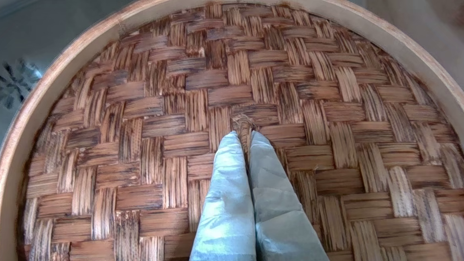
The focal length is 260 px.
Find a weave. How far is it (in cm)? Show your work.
Location: (144, 160)
Edges: (34, 145), (459, 146)
Size in the image = √((459 − 34)² + (146 − 145)²) = 425 px
Real size ≈ 25.7 cm
Distance from the camera = focal length × real size ÷ size in the image = 260 × 25.7 ÷ 425 = 15.7 cm
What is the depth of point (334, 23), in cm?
19.2
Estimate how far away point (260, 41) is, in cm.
18.8
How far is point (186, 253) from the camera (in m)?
0.14
